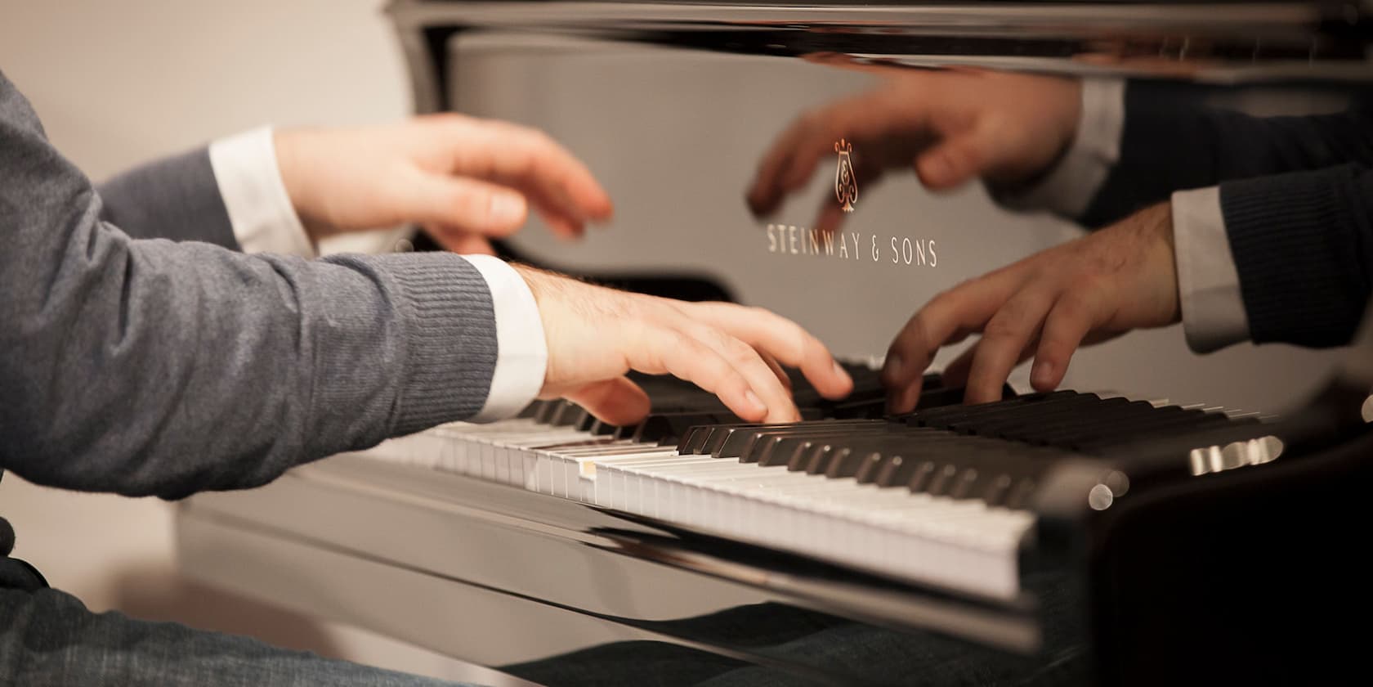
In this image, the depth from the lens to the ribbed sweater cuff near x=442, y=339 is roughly 110.1 centimetres.
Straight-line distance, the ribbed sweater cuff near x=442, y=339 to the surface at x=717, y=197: 27.1 centimetres.
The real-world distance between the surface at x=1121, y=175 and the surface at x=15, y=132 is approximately 58.0 centimetres.
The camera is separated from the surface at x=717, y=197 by 130.2 centimetres.
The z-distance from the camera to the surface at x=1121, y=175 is 107.6 centimetres.
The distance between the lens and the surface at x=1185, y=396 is 106.2 centimetres.
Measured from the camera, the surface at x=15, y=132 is 100.5 centimetres away.
